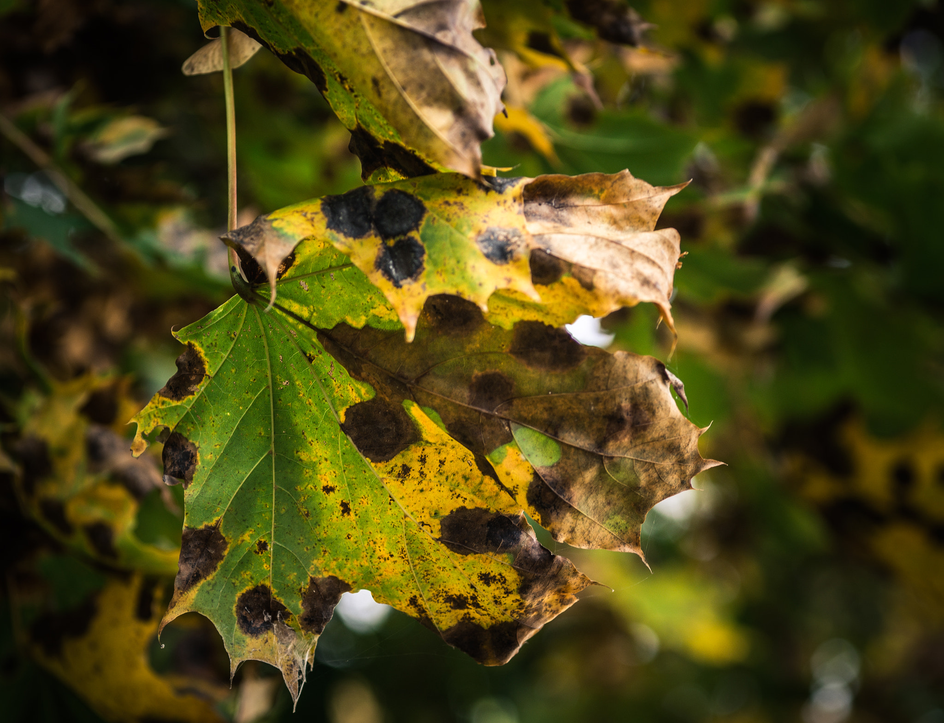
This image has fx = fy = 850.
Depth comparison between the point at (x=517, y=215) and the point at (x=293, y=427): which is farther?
the point at (x=293, y=427)
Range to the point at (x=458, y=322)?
18 centimetres
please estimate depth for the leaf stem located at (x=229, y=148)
18 centimetres
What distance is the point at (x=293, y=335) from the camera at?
19 centimetres
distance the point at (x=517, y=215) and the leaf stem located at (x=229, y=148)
7 centimetres
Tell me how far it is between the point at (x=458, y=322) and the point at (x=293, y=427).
4 centimetres
